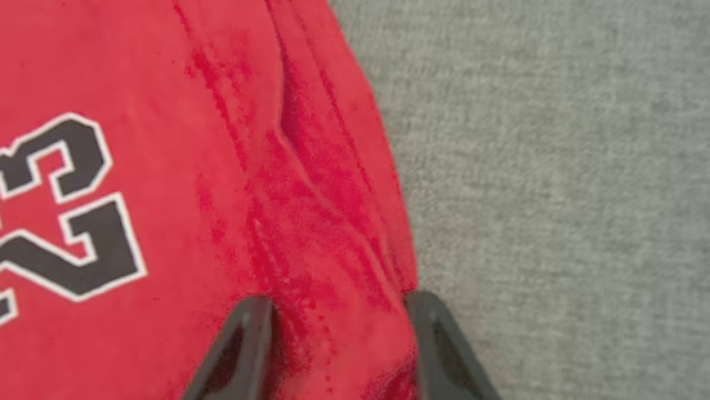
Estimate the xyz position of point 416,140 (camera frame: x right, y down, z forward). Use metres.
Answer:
(0.011, -0.010, 0.113)

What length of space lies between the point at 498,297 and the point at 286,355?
3.3 centimetres

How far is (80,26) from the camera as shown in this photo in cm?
13.4

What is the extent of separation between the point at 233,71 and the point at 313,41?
0.057 ft

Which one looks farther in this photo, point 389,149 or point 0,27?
point 0,27

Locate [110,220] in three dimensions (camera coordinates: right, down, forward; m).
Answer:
(-0.043, 0.004, 0.110)

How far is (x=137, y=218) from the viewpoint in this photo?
0.11 meters

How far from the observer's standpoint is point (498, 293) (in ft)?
0.32

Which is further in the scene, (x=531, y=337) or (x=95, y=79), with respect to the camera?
(x=95, y=79)

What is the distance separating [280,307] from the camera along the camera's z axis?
0.10 metres

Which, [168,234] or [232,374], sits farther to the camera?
[168,234]

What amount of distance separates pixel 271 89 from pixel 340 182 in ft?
0.07

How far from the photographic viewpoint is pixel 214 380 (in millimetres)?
85

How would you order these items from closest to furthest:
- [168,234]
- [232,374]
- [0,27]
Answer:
1. [232,374]
2. [168,234]
3. [0,27]

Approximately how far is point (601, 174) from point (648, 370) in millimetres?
32

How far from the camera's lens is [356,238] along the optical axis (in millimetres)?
104

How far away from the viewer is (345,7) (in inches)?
5.18

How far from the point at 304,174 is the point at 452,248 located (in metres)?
0.03

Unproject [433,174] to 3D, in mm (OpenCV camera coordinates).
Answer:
(13, -4, 109)

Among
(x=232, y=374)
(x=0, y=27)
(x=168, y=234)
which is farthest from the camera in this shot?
(x=0, y=27)

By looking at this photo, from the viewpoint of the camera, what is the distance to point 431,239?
0.339 ft

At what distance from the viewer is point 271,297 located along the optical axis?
101 millimetres
